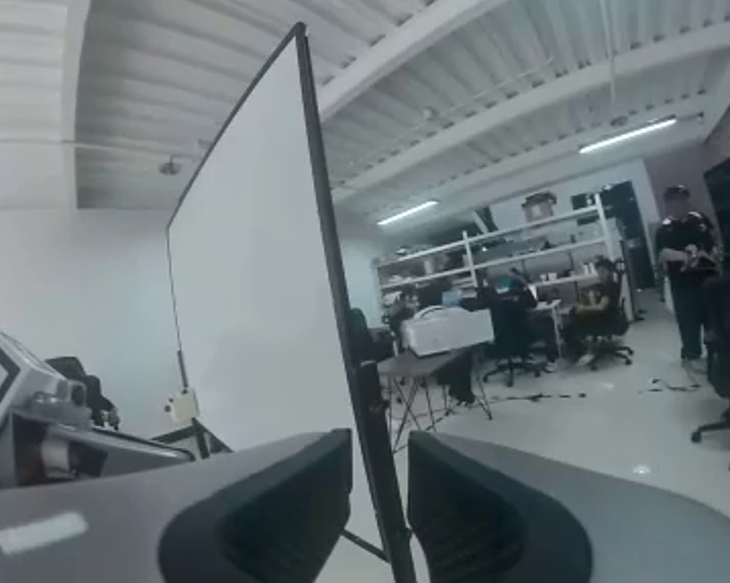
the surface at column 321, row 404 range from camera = 18.2 in
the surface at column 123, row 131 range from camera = 77.2 in
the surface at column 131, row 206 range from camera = 119.1 in
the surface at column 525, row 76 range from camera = 84.8 in
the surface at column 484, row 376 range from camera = 140.4 in
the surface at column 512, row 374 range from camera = 128.9 in
